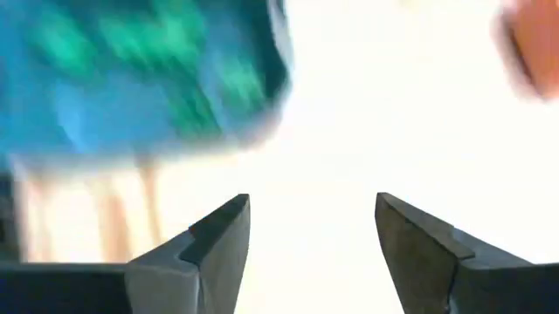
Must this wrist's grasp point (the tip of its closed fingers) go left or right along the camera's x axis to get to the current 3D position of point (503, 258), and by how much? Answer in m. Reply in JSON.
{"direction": "right", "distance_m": 0.037}

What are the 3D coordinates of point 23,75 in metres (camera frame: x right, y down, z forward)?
(-0.202, -0.065, 0.218)

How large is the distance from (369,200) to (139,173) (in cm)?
20.2

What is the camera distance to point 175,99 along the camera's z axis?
24.7 cm

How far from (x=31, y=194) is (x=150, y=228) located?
101mm

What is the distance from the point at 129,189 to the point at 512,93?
0.368 meters

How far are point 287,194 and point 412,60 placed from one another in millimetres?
175

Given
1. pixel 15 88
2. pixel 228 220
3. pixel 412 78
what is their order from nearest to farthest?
pixel 228 220 < pixel 15 88 < pixel 412 78

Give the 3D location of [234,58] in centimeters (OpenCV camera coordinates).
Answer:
(-4.5, -9.1, 25.5)

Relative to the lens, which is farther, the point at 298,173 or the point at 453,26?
the point at 453,26

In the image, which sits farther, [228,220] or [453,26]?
[453,26]

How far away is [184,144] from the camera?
0.246m

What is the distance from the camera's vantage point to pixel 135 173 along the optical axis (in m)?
0.241

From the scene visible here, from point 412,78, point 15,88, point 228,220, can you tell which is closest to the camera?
point 228,220

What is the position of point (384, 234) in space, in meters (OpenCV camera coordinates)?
(0.034, 0.025, 0.095)

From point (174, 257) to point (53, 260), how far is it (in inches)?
9.58

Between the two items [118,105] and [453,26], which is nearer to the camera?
[118,105]

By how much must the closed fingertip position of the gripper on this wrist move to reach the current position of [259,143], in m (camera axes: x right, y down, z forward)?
(-0.032, -0.032, 0.142)

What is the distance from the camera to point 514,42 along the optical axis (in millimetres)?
283

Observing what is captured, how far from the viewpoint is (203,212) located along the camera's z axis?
0.242 meters

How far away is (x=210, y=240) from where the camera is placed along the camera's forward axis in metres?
0.069

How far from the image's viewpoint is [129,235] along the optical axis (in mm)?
235

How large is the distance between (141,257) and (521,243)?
1.061 ft

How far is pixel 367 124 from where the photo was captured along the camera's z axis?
261 mm

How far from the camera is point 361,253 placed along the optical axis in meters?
0.248

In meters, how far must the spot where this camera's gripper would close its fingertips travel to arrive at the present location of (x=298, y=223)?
0.142

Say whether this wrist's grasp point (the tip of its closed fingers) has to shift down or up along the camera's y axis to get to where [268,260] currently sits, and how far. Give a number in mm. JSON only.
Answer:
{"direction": "down", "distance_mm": 68}
